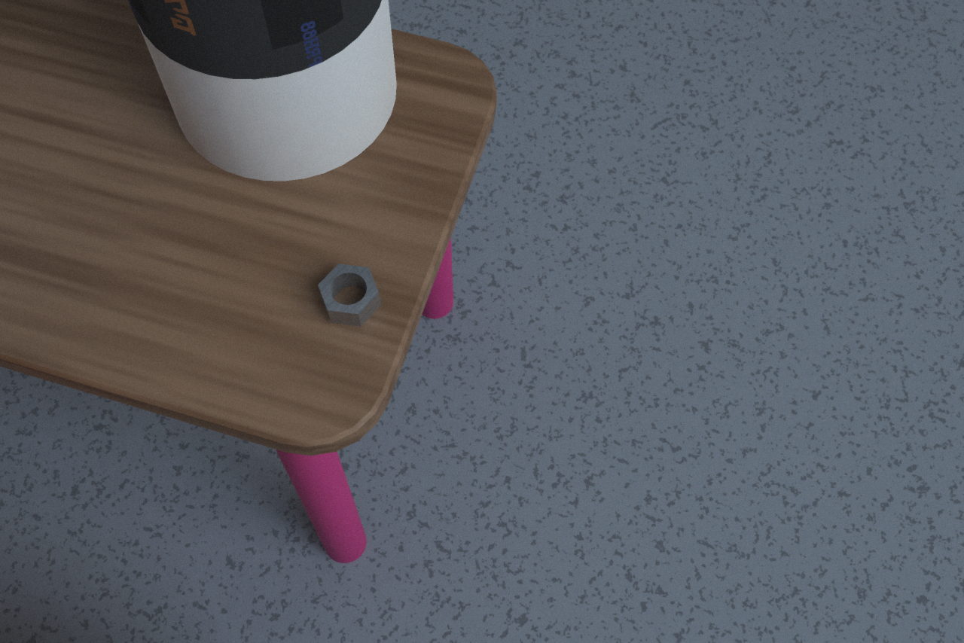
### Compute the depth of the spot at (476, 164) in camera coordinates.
27.8 cm

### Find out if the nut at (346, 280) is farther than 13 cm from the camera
yes

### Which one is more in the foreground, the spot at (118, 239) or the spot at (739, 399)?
the spot at (118, 239)

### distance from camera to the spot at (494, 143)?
44.3 cm

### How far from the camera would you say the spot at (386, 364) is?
24.6 cm

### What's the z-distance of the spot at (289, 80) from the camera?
23.6 cm

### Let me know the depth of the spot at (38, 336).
24.9 cm

